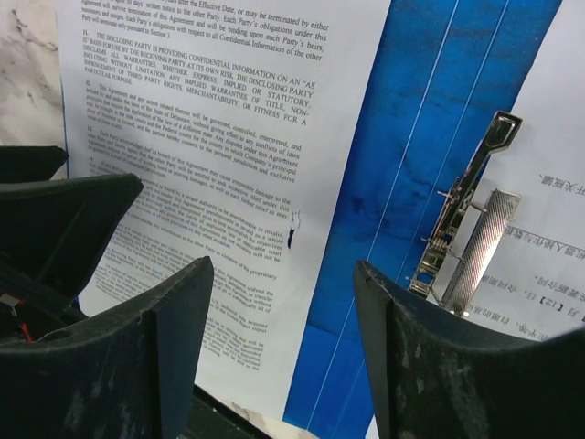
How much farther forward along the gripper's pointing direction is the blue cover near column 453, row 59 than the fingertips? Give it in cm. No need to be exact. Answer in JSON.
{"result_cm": 7}
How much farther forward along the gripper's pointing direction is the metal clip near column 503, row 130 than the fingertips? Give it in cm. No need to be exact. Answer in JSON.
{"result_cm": 4}
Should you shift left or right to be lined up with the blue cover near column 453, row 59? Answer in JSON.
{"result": "right"}
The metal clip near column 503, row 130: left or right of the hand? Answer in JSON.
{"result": "right"}
